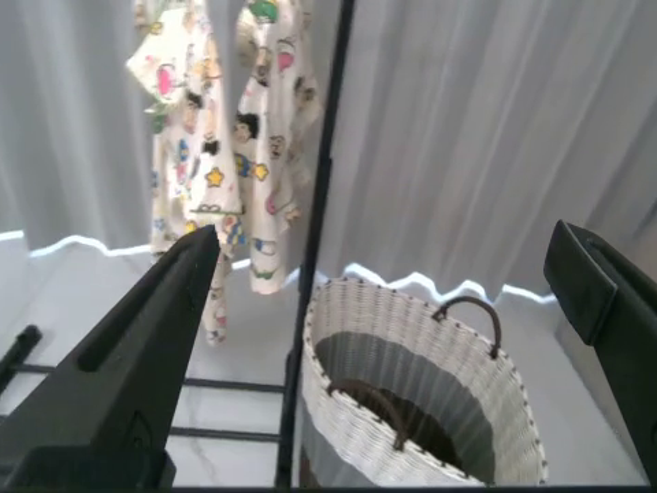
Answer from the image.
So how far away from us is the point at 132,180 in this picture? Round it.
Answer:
Approximately 146 cm.
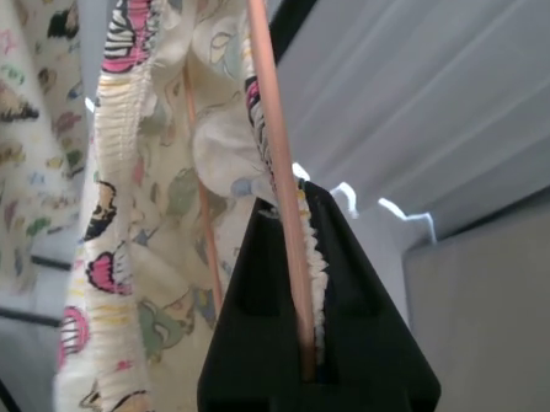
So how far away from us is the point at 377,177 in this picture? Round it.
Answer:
Approximately 145 cm.
